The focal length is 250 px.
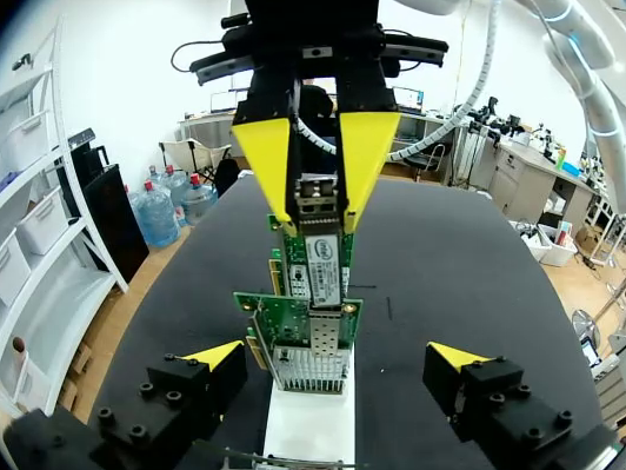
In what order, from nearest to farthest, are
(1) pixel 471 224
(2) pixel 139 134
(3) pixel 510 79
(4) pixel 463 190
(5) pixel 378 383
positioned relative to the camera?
(5) pixel 378 383 → (1) pixel 471 224 → (4) pixel 463 190 → (2) pixel 139 134 → (3) pixel 510 79

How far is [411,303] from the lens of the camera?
11.55 inches

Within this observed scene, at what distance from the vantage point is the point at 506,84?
1.856 metres

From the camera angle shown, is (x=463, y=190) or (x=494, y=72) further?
(x=494, y=72)

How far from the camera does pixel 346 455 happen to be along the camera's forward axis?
0.485 feet

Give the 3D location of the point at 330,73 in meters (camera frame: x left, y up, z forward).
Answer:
(-0.008, 0.102, 0.132)

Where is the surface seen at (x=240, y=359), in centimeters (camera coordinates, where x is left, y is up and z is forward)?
(3.2, -5.2, 9.3)

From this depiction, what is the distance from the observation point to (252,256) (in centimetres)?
37.6

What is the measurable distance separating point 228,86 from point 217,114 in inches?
28.32

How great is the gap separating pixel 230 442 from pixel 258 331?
146 millimetres

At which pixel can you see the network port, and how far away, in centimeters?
[325, 329], 12.2 centimeters

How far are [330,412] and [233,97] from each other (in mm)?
2757

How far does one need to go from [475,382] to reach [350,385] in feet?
0.592

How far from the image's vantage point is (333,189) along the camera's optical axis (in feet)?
0.312

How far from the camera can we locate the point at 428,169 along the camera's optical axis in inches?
73.30

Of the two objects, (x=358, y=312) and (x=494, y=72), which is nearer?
(x=358, y=312)

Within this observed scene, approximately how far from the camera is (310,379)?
0.171m

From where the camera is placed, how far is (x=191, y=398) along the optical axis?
0.056 meters
